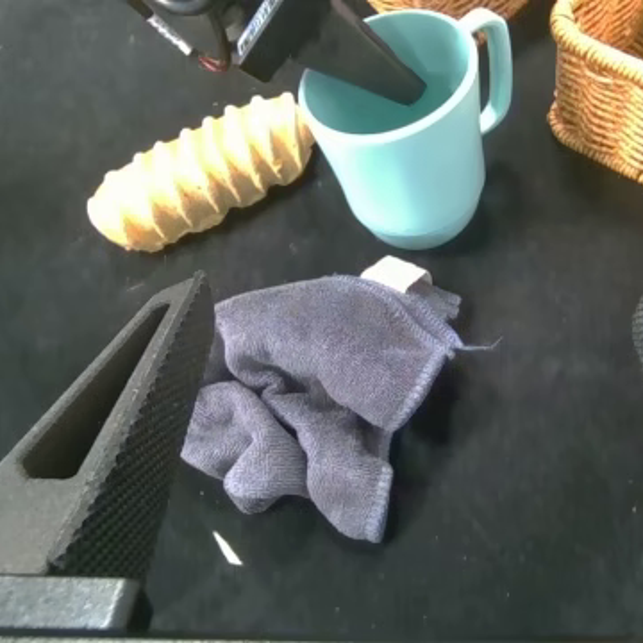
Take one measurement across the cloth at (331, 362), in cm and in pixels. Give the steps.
Actual size ≈ 13.2 cm
Endpoints: (248, 511), (388, 262)
Size in the image = sqrt((388 - 248)^2 + (511 - 262)^2) = 286 px
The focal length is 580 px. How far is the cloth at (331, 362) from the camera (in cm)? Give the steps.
Depth = focal length * actual size / size in the image = 580 * 13.2 / 286 = 26.8 cm
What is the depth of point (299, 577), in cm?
25.5
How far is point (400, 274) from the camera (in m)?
0.274
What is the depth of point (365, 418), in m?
0.247
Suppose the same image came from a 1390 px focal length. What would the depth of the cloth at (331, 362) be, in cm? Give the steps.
Depth = focal length * actual size / size in the image = 1390 * 13.2 / 286 = 64.2 cm
